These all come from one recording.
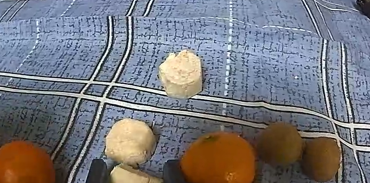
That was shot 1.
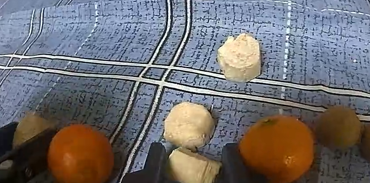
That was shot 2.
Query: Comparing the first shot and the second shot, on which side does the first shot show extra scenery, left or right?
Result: right
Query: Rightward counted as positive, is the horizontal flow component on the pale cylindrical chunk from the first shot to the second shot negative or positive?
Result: positive
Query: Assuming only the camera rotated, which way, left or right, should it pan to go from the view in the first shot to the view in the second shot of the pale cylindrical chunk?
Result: left
